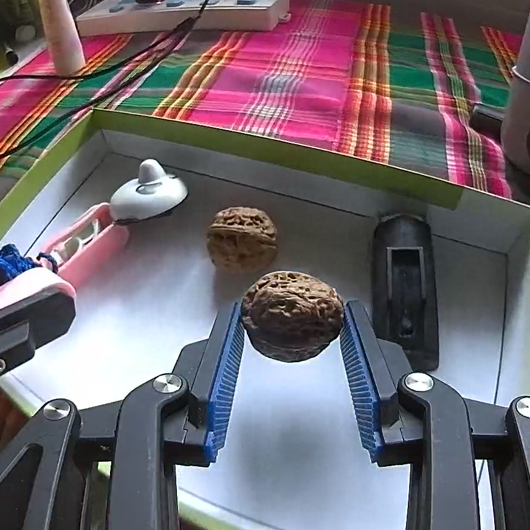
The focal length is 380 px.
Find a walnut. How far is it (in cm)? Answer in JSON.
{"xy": [291, 324], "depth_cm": 10.3}
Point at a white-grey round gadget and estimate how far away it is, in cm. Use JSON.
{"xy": [148, 193], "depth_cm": 16.0}
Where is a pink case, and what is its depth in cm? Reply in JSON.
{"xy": [11, 291], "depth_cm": 10.0}
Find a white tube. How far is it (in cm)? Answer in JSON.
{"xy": [57, 5], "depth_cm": 25.0}
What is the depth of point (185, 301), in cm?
15.3
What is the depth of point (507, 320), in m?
0.14
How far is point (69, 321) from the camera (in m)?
0.11
